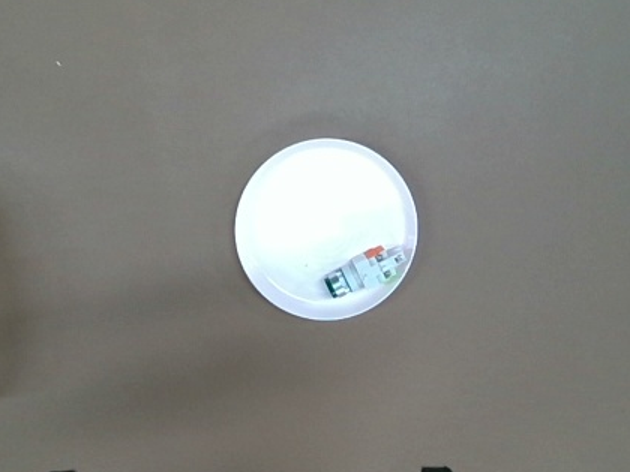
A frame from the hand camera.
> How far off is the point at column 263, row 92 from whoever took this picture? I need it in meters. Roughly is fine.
Measured from the camera, the point at column 263, row 92 is 0.59 m away.
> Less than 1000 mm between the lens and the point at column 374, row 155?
Yes.
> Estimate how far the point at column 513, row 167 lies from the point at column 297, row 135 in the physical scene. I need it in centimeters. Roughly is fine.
The point at column 297, row 135 and the point at column 513, row 167 are 22 cm apart.
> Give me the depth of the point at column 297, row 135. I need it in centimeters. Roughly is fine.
From where the picture was taken, the point at column 297, row 135 is about 60 cm away.
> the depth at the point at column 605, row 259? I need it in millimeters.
The camera is separated from the point at column 605, row 259 by 615 mm.
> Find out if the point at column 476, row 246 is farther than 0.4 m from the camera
Yes.
